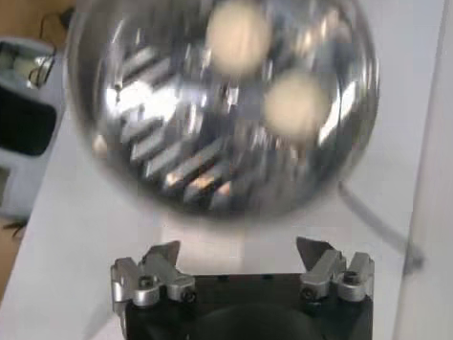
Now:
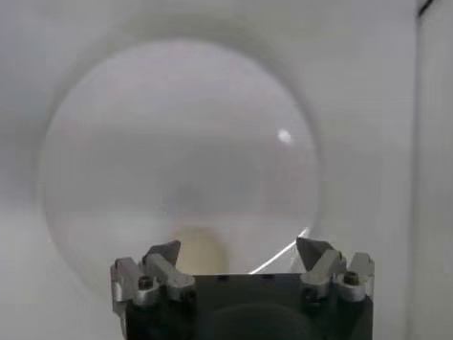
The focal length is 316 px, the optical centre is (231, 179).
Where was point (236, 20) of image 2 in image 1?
[251, 264]
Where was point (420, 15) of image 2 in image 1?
[407, 275]
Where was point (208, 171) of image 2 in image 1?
out of view
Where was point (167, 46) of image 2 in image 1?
hidden
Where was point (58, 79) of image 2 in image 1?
[103, 297]
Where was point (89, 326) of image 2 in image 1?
out of view
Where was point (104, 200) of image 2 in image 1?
out of view
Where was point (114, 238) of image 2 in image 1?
out of view
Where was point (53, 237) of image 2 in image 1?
out of view
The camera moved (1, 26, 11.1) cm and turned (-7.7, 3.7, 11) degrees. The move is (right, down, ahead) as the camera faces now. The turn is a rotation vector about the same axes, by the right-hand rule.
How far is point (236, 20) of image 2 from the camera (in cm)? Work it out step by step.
Same point in image 1: (251, 264)
Lens distortion: small
Corrected for the turn = (251, 264) rotated by (7.7, -3.7, -11) degrees = (242, 217)
Disparity in y = 217 - 20 = 197 px
Pixels from centre = 217 - 179 = 38 px
Depth = (focal length * move down - pixels from centre * move ahead) / disparity = (316 * 26 - 38 * 11.1) / 197 = (8216 - 421.8) / 197 = 7794.2 / 197 = 39.6 cm
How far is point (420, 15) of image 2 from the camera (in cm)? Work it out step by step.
Same point in image 1: (407, 275)
Lens distortion: small
Corrected for the turn = (407, 275) rotated by (7.7, -3.7, -11) degrees = (388, 197)
Disparity in y = 197 - 15 = 182 px
Pixels from centre = 197 - 179 = 18 px
Depth = (focal length * move down - pixels from centre * move ahead) / disparity = (316 * 26 - 18 * 11.1) / 182 = (8216 - 199.8) / 182 = 8016.2 / 182 = 44.0 cm
